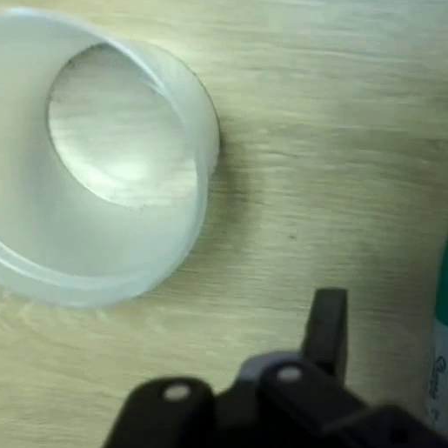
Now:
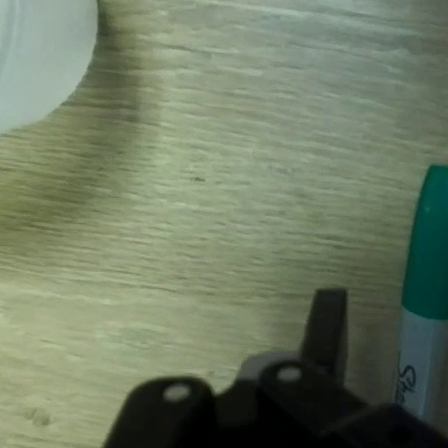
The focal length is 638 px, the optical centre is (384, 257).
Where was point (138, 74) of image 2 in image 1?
[247, 171]
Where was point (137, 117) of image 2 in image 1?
[247, 199]
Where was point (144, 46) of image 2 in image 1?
[251, 153]
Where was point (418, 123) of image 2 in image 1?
[443, 196]
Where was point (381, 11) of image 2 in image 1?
[417, 124]
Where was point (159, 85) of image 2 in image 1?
[262, 178]
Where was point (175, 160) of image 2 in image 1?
[275, 225]
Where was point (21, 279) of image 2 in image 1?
[174, 305]
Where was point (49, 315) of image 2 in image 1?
[194, 327]
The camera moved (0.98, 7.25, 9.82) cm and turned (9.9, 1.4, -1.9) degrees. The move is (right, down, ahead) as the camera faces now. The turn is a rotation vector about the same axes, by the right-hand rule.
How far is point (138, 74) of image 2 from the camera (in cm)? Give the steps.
Match in image 1: (247, 171)
Lens distortion: small
With the camera's turn undone = (247, 171) rotated by (-9.9, -1.4, 1.9) degrees = (233, 277)
Shift in y = 277 - 74 = 203 px
Pixels from centre = 277 - 257 = 20 px
Depth = (focal length * move down - pixels from centre * move ahead) / shift = (638 * 7.25 - 20 * 9.82) / 203 = (4625.5 - 196.4) / 203 = 4429.1 / 203 = 21.8 cm
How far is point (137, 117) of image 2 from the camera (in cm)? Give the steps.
Match in image 1: (247, 199)
Lens distortion: small
With the camera's turn undone = (247, 199) rotated by (-9.9, -1.4, 1.9) degrees = (231, 305)
Shift in y = 305 - 117 = 188 px
Pixels from centre = 305 - 257 = 48 px
Depth = (focal length * move down - pixels from centre * move ahead) / shift = (638 * 7.25 - 48 * 9.82) / 188 = (4625.5 - 471.36) / 188 = 4154.14 / 188 = 22.1 cm
